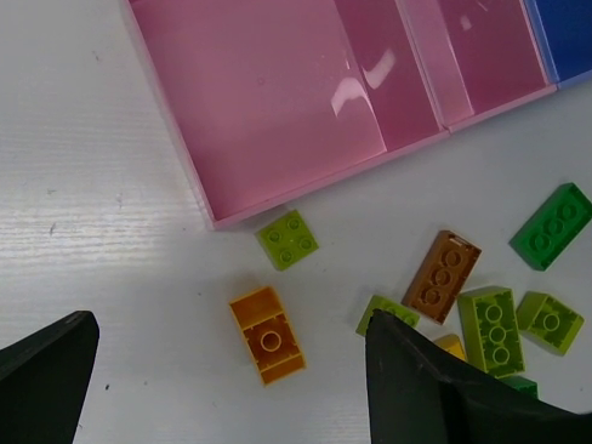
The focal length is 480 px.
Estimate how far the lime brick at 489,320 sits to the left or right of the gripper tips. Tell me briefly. Probably 192 mm to the right.
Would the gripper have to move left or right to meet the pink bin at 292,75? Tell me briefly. Looks like right.
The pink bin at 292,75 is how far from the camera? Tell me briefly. 335 mm.
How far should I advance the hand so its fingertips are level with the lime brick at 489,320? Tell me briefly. About 110 mm along the axis.
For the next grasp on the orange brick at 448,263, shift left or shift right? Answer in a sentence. Pretty sure it's right.
